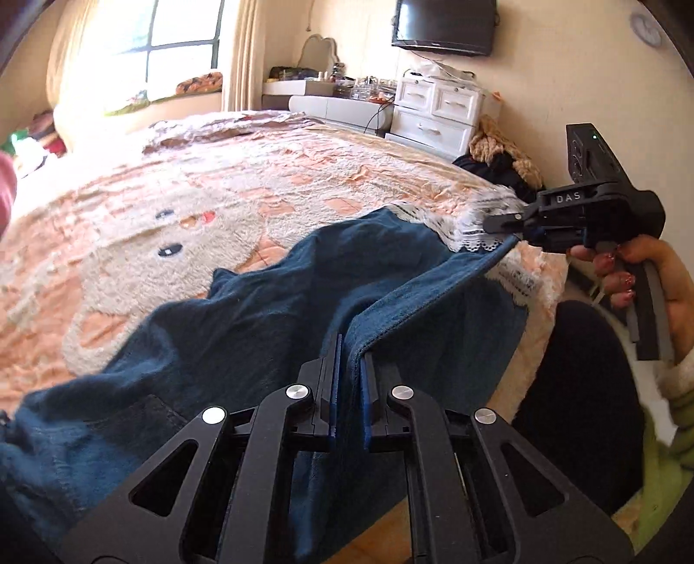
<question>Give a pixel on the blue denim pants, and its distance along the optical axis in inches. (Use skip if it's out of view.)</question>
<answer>269,321, 6 inches</answer>
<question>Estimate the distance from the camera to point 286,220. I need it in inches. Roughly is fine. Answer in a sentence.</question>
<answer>It's roughly 13 inches from the lens.</answer>
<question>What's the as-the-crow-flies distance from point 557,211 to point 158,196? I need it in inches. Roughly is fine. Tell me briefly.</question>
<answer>21 inches</answer>
